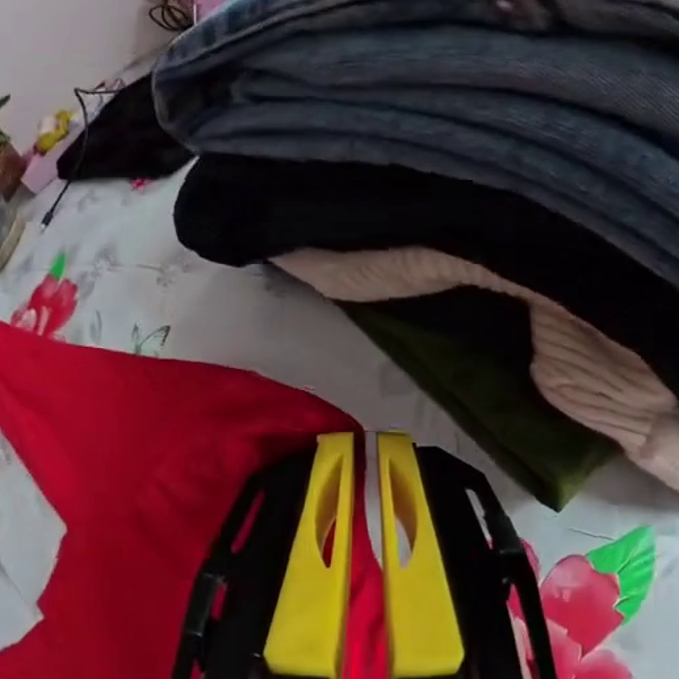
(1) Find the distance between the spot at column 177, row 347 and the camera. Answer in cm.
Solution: Approximately 26.2 cm.
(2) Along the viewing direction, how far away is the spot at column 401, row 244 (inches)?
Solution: Around 6.4 in.
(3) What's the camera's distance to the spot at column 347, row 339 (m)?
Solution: Looks like 0.228 m.
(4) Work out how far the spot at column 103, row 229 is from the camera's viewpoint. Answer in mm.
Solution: It's about 391 mm away.
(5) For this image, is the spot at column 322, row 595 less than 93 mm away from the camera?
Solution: yes
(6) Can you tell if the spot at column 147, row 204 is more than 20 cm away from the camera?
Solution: yes
